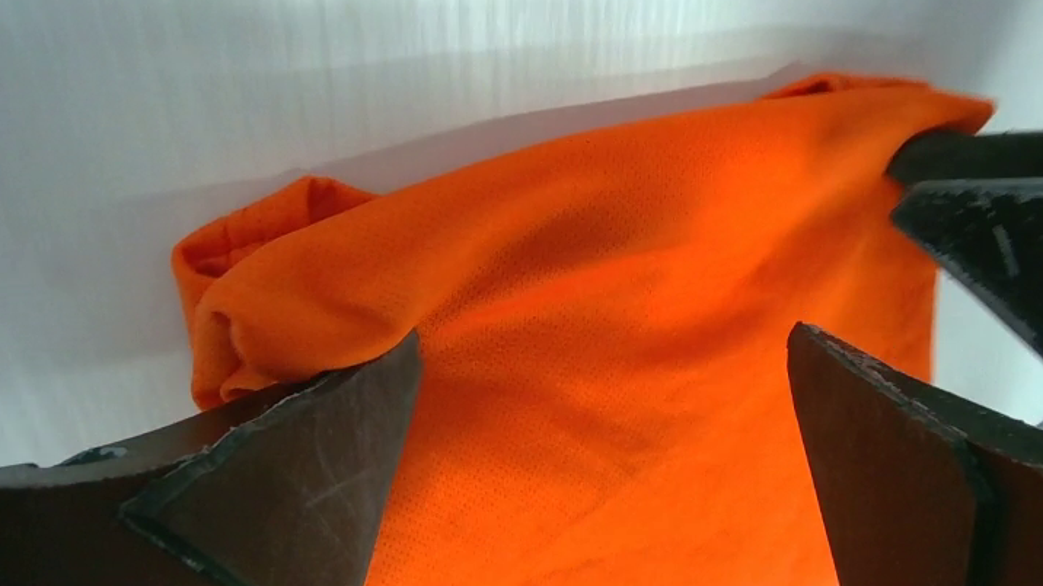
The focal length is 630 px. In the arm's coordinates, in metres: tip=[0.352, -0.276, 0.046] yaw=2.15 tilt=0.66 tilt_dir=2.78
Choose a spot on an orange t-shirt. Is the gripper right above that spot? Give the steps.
Orange t-shirt: at (596, 343)
Spot straight below the gripper: (573, 322)
Error right in the image ≈ 0.008 m
Error up in the image ≈ -0.010 m
Image right, in the arm's axes = (cos(yaw), sin(yaw)) = (cos(2.15), sin(2.15)) = (-0.547, 0.837)
Image up, in the arm's axes = (-sin(yaw), cos(yaw)) = (-0.837, -0.547)
Move = error right × image right + error up × image up = 0.008 × (-0.547, 0.837) + (-0.010) × (-0.837, -0.547) = (0.004, 0.012) m
Goal = tip + move = (0.352, -0.276) + (0.004, 0.012) = (0.356, -0.264) m
Distance to move = √(0.004² + 0.012²) = 0.013 m
Lined up (within 0.02 m)? 0.013 < 0.02, so yes
